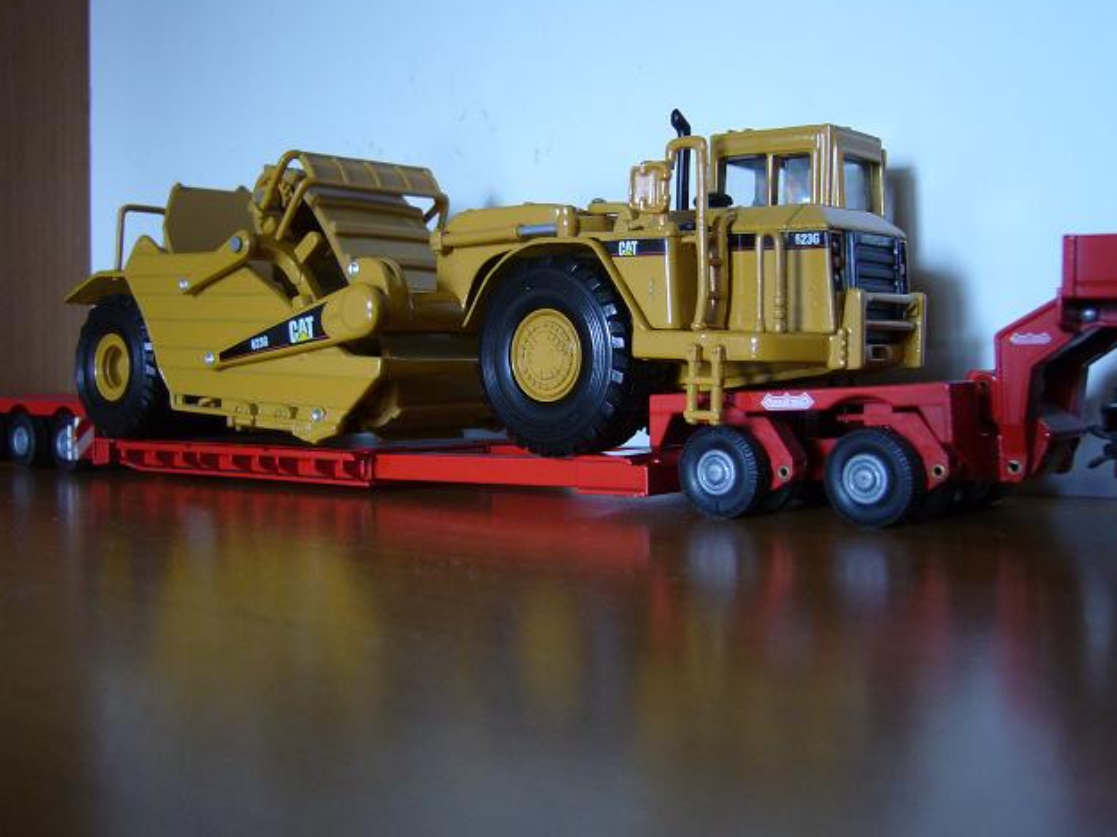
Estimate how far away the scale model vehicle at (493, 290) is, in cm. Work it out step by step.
Edge pixels: (76, 340), (920, 296)
True span ≈ 22.1 cm
Apparent span = √((920 - 76)² + (340 - 296)²) = 845 px
Focal length ≈ 1270 px
Distance = focal length × true span / apparent span = 1270 × 22.1 / 845 = 33.2 cm
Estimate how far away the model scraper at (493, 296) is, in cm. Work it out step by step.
Edge pixels: (77, 344), (925, 296)
True span ≈ 22.2 cm
Apparent span = √((925 - 77)² + (344 - 296)²) = 849 px
Distance = focal length × true span / apparent span = 1270 × 22.2 / 849 = 33.2 cm
